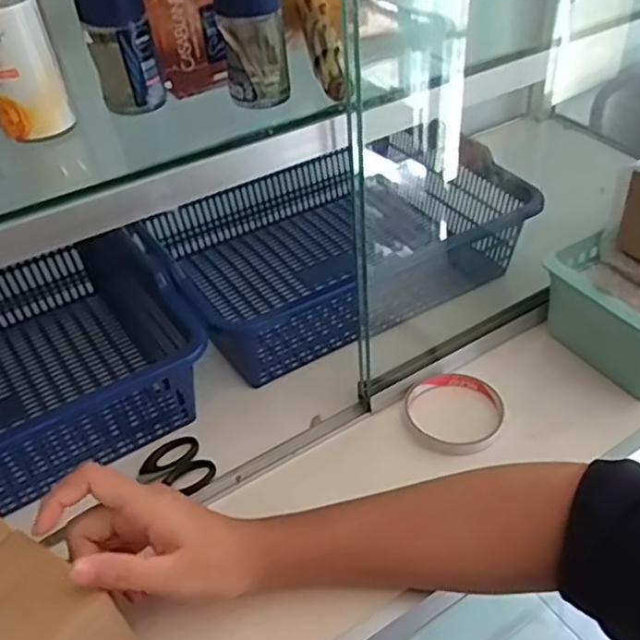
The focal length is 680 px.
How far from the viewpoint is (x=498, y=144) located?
101.3 centimetres

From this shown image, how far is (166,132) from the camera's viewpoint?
44.8 centimetres

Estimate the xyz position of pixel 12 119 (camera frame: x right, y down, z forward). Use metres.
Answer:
(-0.166, -0.107, 0.398)

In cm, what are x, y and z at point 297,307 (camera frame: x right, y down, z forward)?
(-2.0, -1.1, 66.4)

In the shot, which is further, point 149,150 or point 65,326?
point 65,326

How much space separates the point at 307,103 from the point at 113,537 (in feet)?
0.951

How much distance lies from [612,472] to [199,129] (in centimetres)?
34.4

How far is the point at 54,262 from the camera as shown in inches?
27.68

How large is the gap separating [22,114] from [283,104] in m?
0.146

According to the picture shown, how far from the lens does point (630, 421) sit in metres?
0.543

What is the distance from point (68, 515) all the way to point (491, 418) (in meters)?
0.328

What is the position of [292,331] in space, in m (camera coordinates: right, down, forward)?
(-0.025, 0.012, 0.645)

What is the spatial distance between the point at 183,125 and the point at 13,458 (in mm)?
305

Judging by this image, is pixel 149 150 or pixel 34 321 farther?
pixel 34 321

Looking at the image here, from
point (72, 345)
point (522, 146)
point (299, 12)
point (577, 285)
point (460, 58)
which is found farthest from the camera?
point (460, 58)

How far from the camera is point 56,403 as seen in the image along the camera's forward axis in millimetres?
601

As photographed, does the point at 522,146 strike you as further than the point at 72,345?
Yes

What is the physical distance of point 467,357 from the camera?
60.2 cm

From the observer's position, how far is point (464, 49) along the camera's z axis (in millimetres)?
2151

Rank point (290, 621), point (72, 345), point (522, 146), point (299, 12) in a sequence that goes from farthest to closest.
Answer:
point (522, 146)
point (72, 345)
point (299, 12)
point (290, 621)

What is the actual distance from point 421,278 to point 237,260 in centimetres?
19.6

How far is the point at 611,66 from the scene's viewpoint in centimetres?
160.8

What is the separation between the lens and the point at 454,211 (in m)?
0.750
